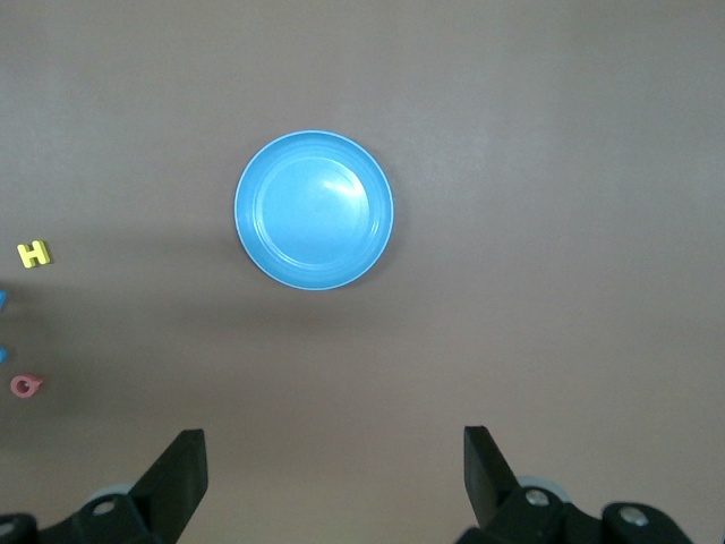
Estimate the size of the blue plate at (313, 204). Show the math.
Actual size ≈ 19.6 cm
Opposite edges: (314, 130), (314, 289)
Size in pixels = 289 - 130 = 159 px
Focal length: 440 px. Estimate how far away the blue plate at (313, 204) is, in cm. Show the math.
Depth = focal length × actual size / size in pixels = 440 × 19.6 / 159 = 54.2 cm
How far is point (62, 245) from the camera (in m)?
0.573
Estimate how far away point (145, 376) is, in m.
0.603
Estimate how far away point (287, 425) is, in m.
0.613
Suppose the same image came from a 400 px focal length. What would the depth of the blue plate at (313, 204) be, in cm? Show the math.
Depth = focal length × actual size / size in pixels = 400 × 19.6 / 159 = 49.3 cm
